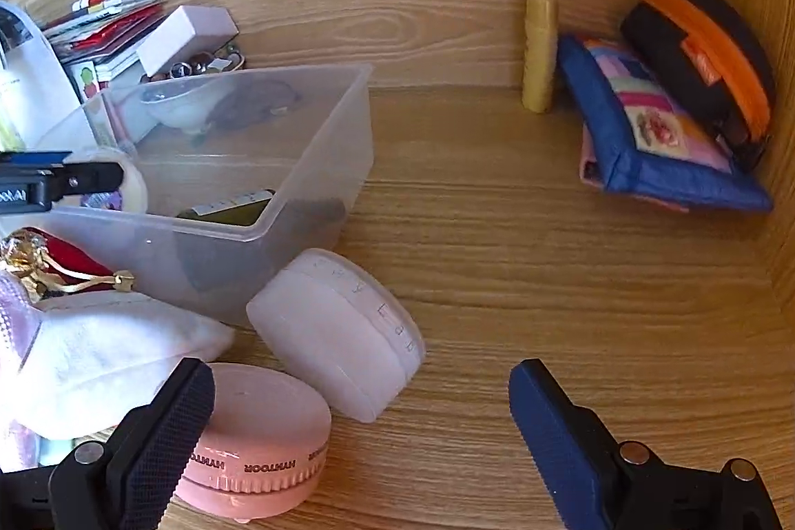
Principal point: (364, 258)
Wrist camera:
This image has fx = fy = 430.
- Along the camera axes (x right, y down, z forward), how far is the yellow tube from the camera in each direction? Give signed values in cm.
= (14.1, -15.6, 28.0)
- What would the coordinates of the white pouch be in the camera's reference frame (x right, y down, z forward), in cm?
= (-10.2, 4.0, 14.6)
